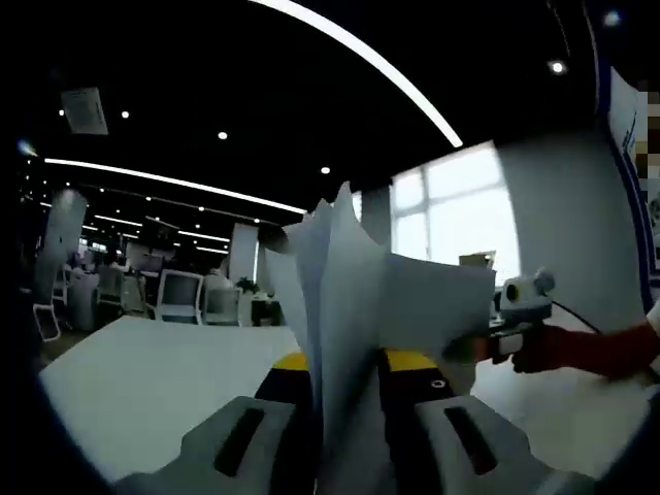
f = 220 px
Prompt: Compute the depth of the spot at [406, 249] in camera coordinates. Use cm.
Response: 297.0 cm

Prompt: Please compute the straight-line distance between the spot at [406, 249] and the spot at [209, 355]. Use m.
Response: 2.820 m

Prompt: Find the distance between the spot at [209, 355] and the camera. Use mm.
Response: 401 mm

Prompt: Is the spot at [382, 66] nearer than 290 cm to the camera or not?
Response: Yep

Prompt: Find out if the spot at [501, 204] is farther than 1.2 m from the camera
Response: Yep

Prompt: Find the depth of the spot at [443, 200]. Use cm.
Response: 263.8 cm

